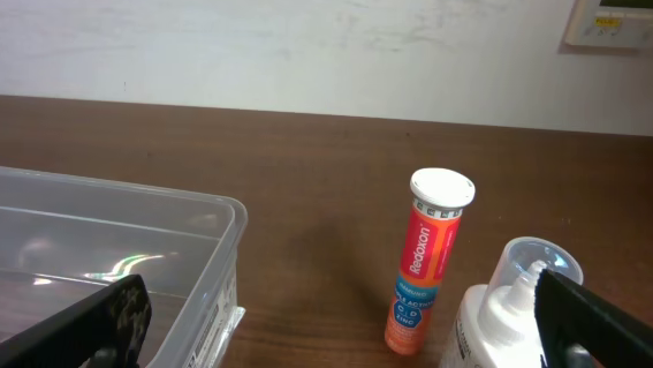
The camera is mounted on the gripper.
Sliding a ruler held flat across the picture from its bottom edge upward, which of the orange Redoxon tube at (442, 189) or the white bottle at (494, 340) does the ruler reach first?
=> The white bottle.
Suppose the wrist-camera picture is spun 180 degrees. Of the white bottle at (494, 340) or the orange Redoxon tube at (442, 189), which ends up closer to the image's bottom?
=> The orange Redoxon tube.
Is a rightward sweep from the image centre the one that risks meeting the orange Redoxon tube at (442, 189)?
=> Yes.
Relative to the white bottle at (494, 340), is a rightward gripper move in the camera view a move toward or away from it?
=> Toward.
